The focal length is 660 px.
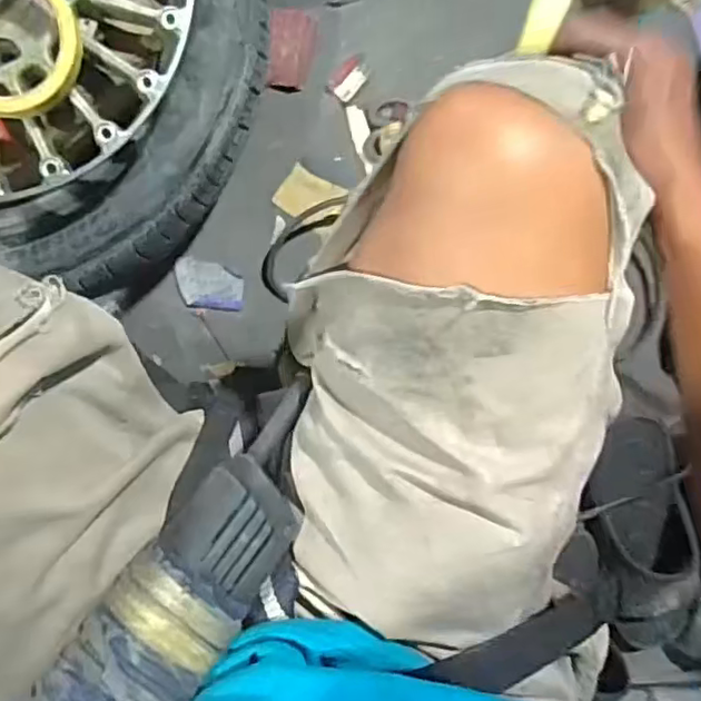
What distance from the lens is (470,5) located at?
720mm

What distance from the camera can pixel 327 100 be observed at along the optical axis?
0.692 m

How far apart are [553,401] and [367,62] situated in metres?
0.499

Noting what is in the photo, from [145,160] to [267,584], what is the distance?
1.111ft

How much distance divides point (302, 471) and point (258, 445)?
30 mm

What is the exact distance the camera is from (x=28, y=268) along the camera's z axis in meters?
0.496

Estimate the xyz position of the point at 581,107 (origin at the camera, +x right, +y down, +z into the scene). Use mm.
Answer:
(94, -103, 296)

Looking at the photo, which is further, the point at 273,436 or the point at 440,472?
the point at 273,436

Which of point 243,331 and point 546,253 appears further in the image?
point 243,331

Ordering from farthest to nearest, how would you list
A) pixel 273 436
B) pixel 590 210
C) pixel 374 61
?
1. pixel 374 61
2. pixel 273 436
3. pixel 590 210

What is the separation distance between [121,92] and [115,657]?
1.258ft

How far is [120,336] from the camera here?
38.8 cm

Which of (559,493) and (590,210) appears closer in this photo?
(590,210)

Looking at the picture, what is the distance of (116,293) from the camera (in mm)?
653

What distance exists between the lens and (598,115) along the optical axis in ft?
0.976

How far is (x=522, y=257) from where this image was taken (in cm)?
31.2

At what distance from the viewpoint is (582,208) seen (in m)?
0.304

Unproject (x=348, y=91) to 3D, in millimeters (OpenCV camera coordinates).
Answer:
(-7, -269, 694)

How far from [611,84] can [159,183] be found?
13.43 inches

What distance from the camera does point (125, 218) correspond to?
1.671 ft

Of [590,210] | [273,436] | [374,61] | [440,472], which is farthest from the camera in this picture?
[374,61]

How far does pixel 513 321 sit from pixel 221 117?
1.082 feet

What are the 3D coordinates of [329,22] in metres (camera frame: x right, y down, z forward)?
(-0.026, -0.341, 0.690)
